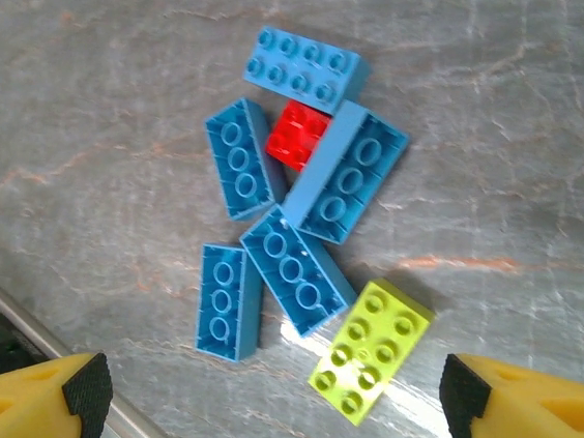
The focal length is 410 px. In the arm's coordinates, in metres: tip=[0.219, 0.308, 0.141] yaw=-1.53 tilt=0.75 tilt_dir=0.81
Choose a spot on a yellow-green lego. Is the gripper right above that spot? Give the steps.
Yellow-green lego: pixel (370, 351)
Going straight down, the gripper lands at: (402, 309)
Offset right in the image ≈ -0.015 m
Offset up in the image ≈ -0.020 m
Image right, in the arm's axes = (cos(yaw), sin(yaw)) = (cos(-1.53), sin(-1.53)) = (0.041, -0.999)
Image up, in the arm's axes = (-sin(yaw), cos(yaw)) = (0.999, 0.041)
Move = offset right × image right + offset up × image up = -0.015 × (0.041, -0.999) + (-0.020) × (0.999, 0.041) = (-0.021, 0.014) m
New position = tip + move = (0.219, 0.308) + (-0.021, 0.014) = (0.198, 0.322) m
Distance to move = √((-0.021)² + 0.014²) = 0.025 m
Lined up (within 0.02 m)? 0.025 ≥ 0.02, so no
